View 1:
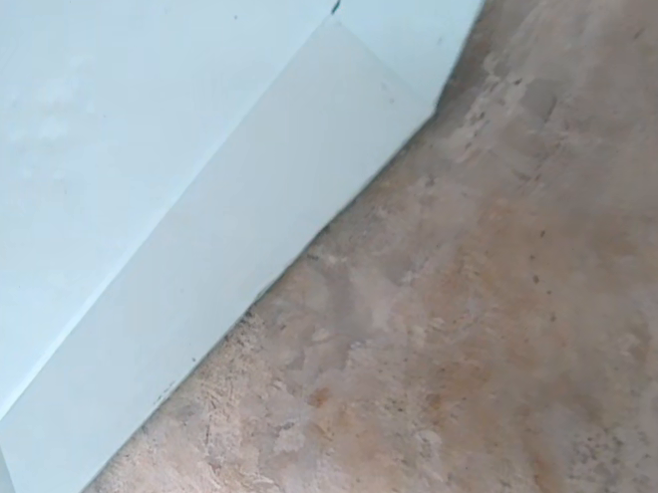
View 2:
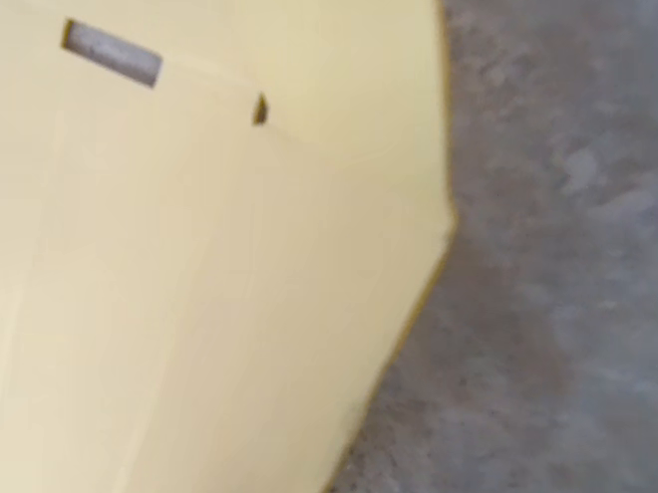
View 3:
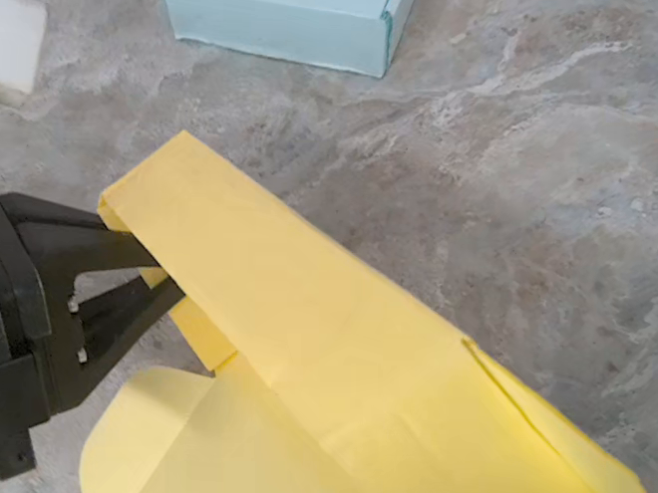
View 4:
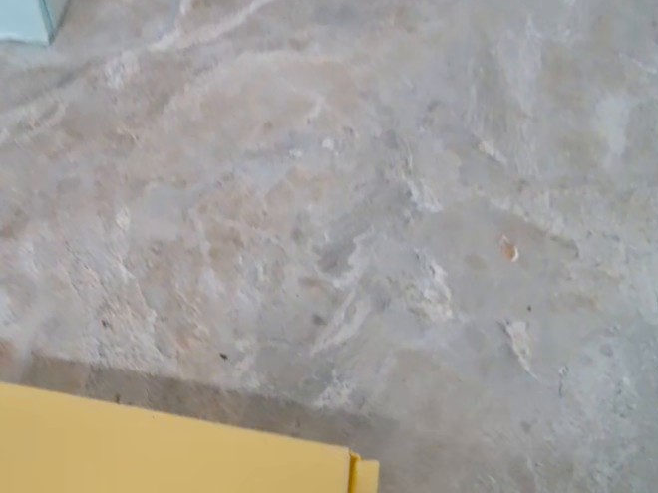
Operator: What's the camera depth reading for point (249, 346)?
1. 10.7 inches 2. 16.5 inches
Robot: 1
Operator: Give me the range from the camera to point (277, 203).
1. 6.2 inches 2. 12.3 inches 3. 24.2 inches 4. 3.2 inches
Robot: 2
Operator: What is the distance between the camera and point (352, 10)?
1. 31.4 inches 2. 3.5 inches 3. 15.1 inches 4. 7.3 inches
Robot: 3
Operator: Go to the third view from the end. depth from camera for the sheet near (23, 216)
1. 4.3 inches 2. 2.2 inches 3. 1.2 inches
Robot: 1
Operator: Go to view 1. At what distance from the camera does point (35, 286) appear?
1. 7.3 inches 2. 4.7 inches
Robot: 1
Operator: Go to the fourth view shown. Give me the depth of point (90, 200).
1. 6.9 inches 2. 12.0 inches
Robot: 2
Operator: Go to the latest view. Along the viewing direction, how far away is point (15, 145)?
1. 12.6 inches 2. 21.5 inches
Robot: 1
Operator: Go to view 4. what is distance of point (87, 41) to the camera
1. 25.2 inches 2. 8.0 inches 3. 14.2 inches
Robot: 3
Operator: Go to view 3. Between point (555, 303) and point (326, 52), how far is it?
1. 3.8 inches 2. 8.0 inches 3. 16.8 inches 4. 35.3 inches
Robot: 2
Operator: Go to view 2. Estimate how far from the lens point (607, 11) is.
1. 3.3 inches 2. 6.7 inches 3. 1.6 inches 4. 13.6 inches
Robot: 1
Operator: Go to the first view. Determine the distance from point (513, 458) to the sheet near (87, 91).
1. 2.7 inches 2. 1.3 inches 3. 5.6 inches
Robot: 3
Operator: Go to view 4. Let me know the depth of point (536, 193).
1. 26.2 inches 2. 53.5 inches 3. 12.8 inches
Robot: 3
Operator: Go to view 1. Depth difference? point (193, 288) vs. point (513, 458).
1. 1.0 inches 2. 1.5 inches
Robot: 1
